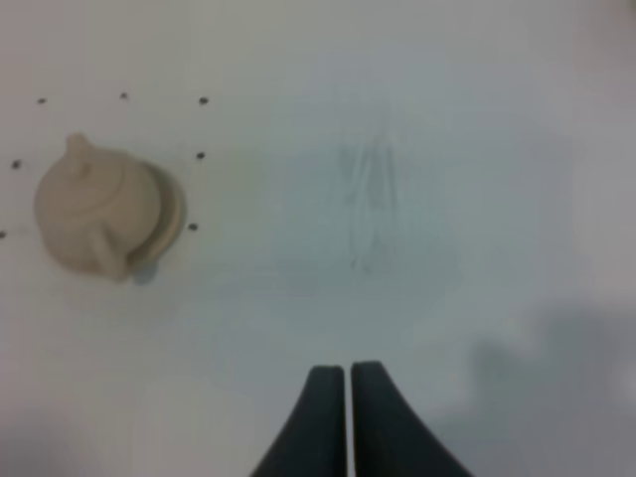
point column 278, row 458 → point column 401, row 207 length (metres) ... 0.412
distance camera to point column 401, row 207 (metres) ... 0.486
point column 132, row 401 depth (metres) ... 0.417
